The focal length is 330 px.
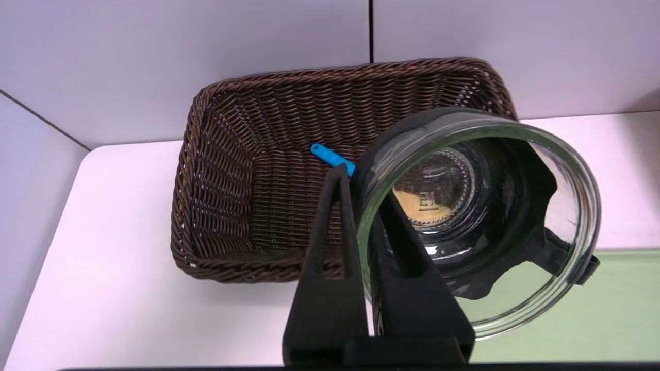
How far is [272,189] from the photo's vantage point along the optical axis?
38.2 centimetres

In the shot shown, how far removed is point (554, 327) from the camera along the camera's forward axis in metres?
0.298

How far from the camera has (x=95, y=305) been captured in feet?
1.193

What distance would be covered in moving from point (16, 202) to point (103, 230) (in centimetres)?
9.1

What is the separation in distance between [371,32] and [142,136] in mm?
334

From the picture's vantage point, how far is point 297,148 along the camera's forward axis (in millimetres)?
405

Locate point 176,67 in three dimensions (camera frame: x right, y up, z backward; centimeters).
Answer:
(-15.6, 12.2, -33.6)

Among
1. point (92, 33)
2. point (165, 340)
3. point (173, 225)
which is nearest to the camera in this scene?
point (173, 225)

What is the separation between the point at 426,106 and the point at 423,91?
0.023 meters

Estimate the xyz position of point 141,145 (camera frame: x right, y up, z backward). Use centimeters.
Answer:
(-25.9, 5.9, -45.5)

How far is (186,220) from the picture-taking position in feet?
0.919

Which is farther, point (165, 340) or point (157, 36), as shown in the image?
point (165, 340)

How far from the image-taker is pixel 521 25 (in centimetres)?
28.4

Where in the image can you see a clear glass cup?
(477, 216)

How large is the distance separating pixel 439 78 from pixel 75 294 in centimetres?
45.8

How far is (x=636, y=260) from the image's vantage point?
313mm

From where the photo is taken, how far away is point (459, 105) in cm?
34.0

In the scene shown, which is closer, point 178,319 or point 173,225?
point 173,225
